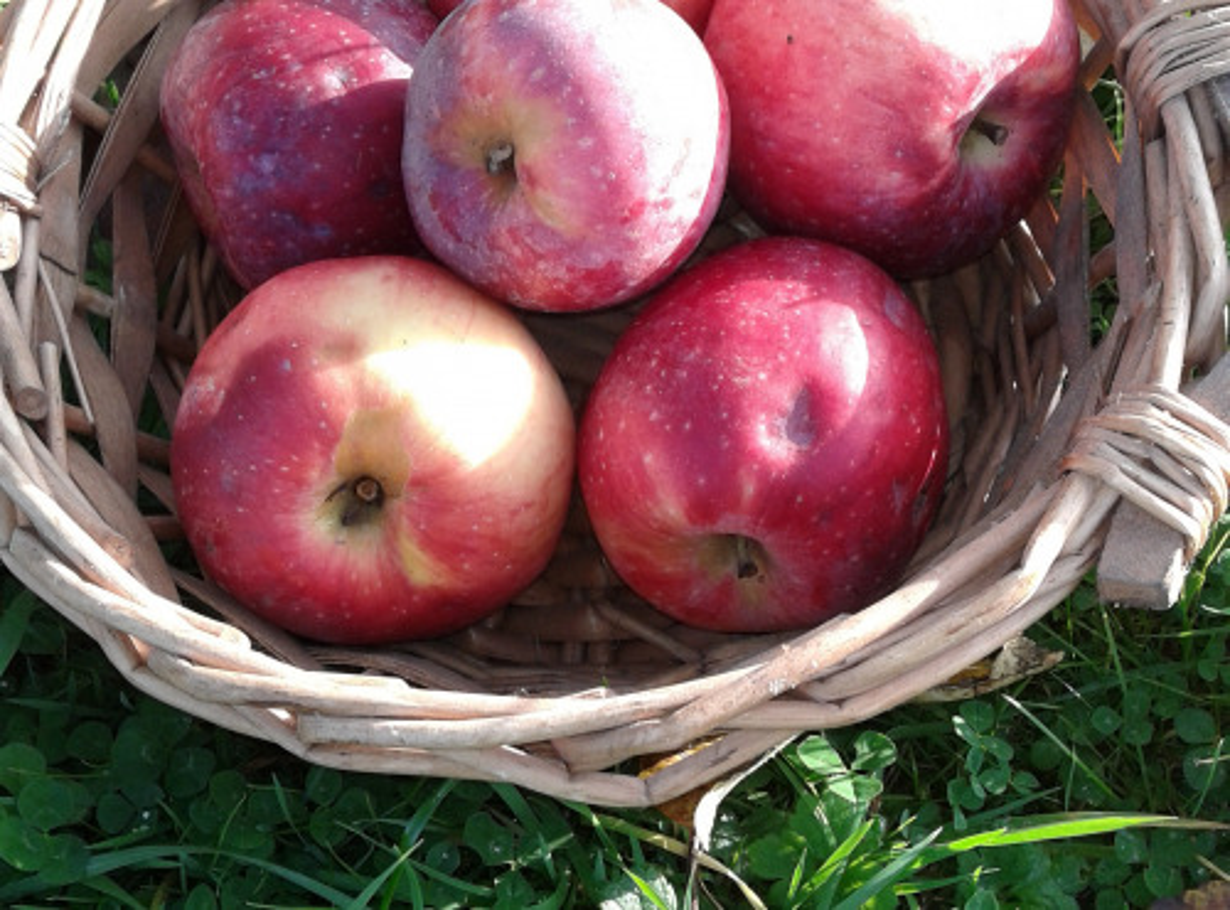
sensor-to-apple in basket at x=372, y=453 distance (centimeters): 41.9
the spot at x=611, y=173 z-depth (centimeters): 40.8
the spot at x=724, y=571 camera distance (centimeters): 43.4
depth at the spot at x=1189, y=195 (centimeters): 39.3
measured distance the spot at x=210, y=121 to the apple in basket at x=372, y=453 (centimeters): 8.1
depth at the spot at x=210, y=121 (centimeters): 44.3
